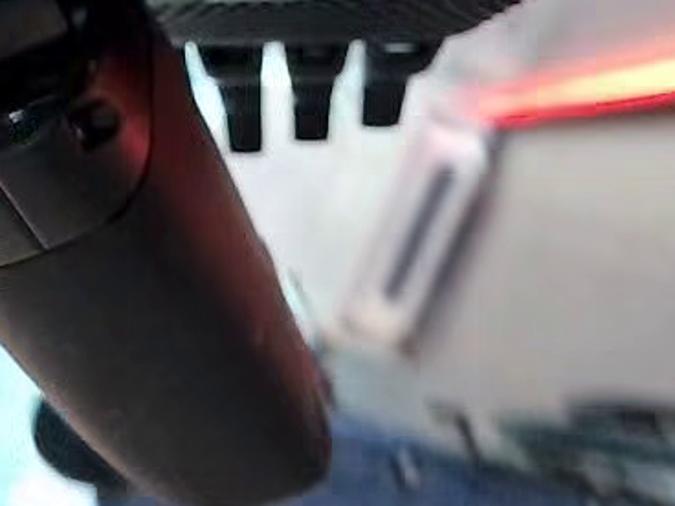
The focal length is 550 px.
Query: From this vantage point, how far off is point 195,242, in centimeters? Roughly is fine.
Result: 7 centimeters
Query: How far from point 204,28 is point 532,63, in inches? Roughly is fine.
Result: 50 inches
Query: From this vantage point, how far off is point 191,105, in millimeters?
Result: 68 millimeters
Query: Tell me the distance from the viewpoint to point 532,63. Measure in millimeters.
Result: 1212 millimeters
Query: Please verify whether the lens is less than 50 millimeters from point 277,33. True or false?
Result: false
